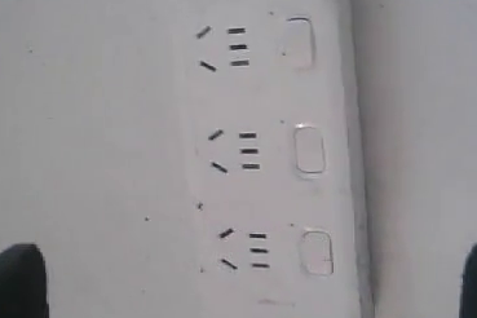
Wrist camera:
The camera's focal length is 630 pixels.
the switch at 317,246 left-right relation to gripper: right
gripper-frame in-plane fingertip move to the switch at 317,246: 25 mm to the right and 59 mm down
